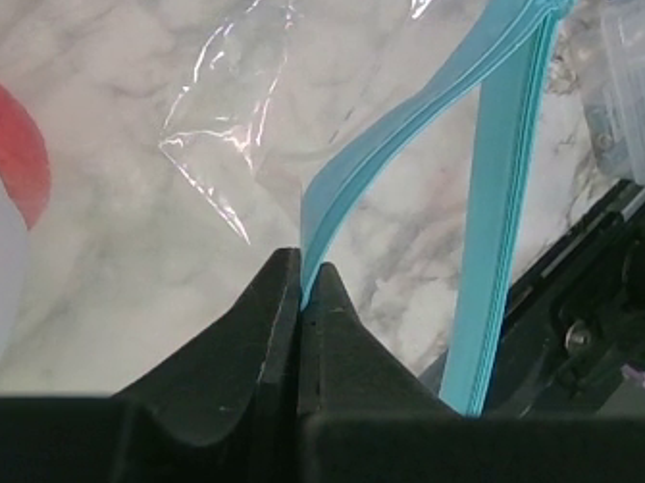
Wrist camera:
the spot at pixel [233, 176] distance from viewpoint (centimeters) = 37
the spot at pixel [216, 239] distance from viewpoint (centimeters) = 37
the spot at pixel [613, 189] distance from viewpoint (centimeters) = 58
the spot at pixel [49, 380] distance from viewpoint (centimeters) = 33
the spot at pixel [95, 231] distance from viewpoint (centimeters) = 34
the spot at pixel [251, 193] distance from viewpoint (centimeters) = 38
